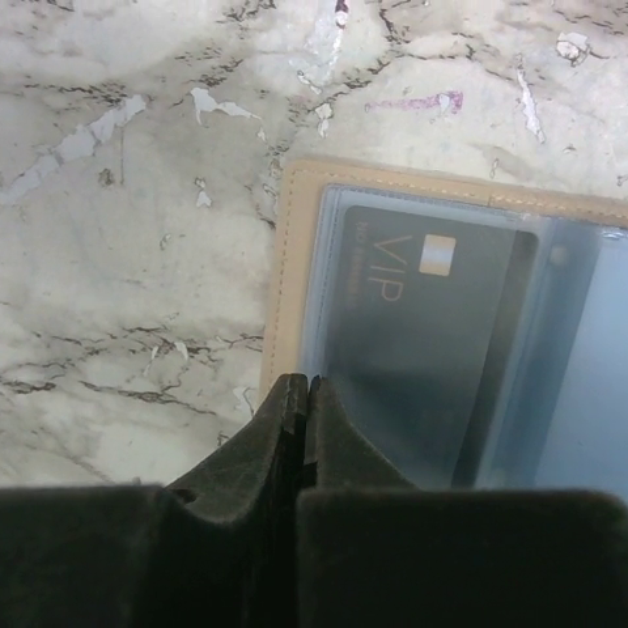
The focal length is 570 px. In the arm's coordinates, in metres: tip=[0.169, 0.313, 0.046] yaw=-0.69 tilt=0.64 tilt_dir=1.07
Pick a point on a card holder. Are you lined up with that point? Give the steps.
Card holder: pixel (556, 349)
Where the gripper would land, going straight down: (328, 353)
Error right in the picture ≈ 0.068 m
Error up in the picture ≈ 0.004 m
Picture right, in the arm's axes = (cos(yaw), sin(yaw)) = (cos(-0.69), sin(-0.69)) = (0.771, -0.637)
Picture up, in the arm's axes = (-sin(yaw), cos(yaw)) = (0.637, 0.771)
Move = error right × picture right + error up × picture up = 0.068 × (0.771, -0.637) + 0.004 × (0.637, 0.771) = (0.055, -0.040) m
New position = tip + move = (0.169, 0.313) + (0.055, -0.040) = (0.224, 0.273) m
Distance to move = √(0.055² + (-0.040)²) = 0.068 m
Lined up (within 0.02 m)? 0.068 ≥ 0.02, so no
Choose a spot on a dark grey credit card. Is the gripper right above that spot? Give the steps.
Dark grey credit card: pixel (429, 278)
Where the gripper would land, going straight down: (328, 353)
Error right in the picture ≈ 0.030 m
Error up in the picture ≈ 0.025 m
Picture right, in the arm's axes = (cos(yaw), sin(yaw)) = (cos(-0.69), sin(-0.69)) = (0.771, -0.637)
Picture up, in the arm's axes = (-sin(yaw), cos(yaw)) = (0.637, 0.771)
Move = error right × picture right + error up × picture up = 0.030 × (0.771, -0.637) + 0.025 × (0.637, 0.771) = (0.039, 0.000) m
New position = tip + move = (0.169, 0.313) + (0.039, 0.000) = (0.208, 0.313) m
Distance to move = √(0.039² + 0.000²) = 0.039 m
Lined up (within 0.02 m)? 0.039 ≥ 0.02, so no
